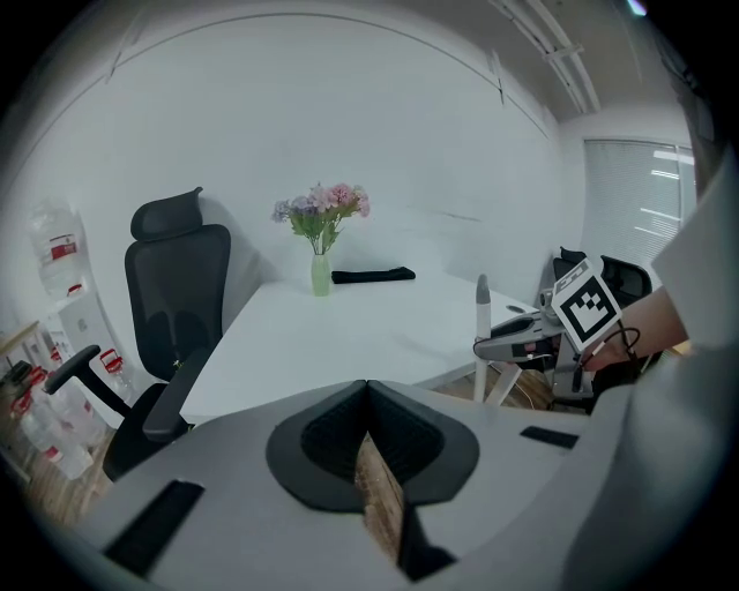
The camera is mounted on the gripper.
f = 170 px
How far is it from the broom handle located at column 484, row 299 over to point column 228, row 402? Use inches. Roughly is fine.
15 inches
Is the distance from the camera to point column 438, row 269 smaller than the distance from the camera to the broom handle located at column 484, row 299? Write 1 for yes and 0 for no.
0
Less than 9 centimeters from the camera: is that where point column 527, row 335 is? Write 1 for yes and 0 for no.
0
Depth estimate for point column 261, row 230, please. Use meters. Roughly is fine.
0.59 meters
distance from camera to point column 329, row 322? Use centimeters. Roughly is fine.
39 centimeters
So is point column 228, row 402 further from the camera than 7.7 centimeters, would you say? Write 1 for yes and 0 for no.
1
